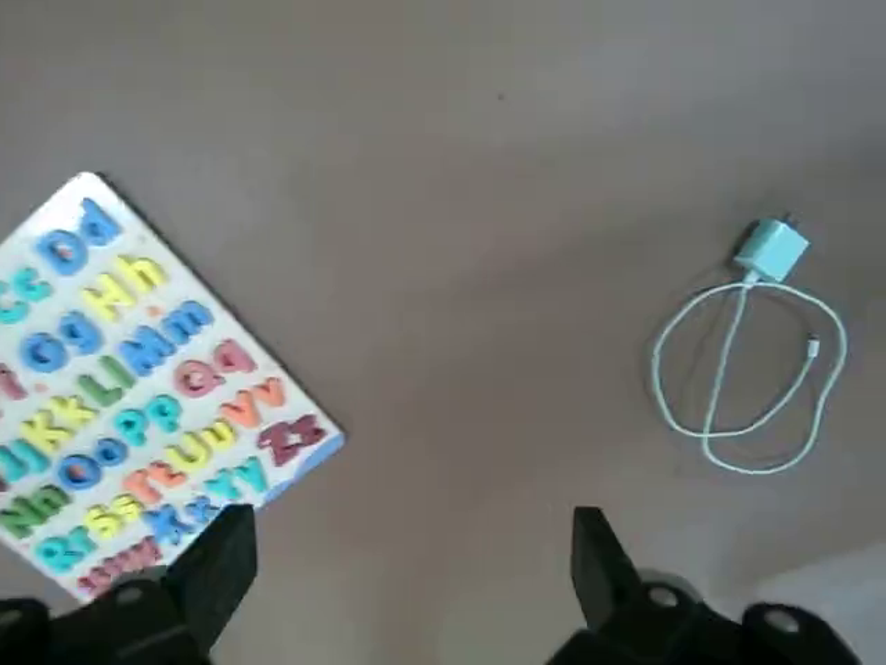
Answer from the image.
**will need to grip the small connector at (777, 245), how wide is it
Measure in cm. Answer in JSON.**
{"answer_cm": 4.5}

**What's the camera's distance to the small connector at (777, 245), in cm? Answer in JSON.**
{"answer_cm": 46.3}

**What's the z-distance of the puzzle board at (148, 416) from the camera, in cm? Answer in JSON.**
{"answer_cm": 46.4}

